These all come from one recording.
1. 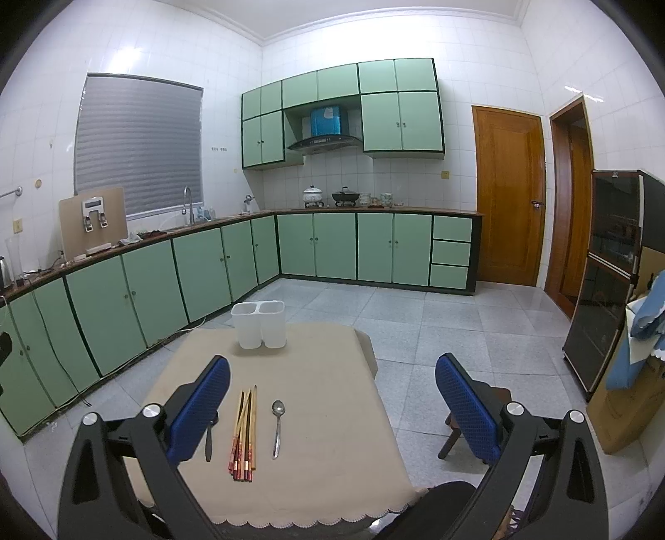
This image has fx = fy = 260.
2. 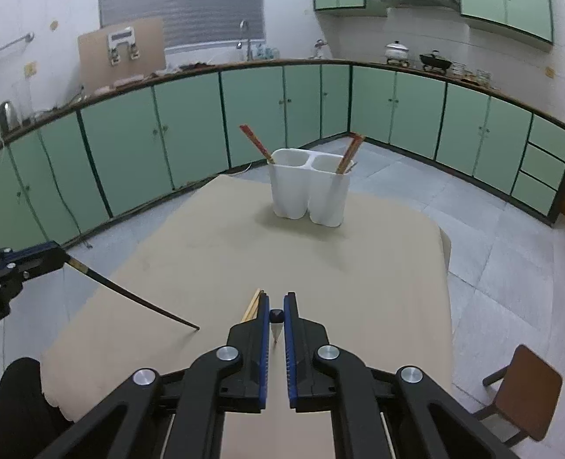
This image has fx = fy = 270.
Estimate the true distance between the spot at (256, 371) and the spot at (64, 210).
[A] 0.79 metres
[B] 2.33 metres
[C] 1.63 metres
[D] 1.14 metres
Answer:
C
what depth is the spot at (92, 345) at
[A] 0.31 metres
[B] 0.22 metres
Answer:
A
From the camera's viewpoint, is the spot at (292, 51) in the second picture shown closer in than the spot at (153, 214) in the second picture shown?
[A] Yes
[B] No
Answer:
B
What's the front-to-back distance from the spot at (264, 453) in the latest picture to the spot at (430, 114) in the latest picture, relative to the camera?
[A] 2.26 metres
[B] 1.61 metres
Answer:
B
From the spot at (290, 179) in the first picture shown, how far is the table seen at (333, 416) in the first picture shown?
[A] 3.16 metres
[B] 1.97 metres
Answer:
A
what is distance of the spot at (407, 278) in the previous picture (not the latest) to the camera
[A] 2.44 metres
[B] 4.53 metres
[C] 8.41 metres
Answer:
A
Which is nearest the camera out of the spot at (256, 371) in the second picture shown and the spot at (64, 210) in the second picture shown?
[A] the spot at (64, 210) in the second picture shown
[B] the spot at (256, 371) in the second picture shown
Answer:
B
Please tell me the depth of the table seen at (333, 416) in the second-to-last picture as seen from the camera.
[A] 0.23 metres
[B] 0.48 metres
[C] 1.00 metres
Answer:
B
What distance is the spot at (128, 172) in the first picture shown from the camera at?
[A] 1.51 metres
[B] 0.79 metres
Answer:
A
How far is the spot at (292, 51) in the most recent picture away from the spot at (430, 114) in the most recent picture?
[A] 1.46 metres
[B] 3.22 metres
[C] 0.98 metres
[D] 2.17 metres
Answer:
A
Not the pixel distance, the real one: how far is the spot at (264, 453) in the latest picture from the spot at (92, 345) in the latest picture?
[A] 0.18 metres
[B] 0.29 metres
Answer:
B
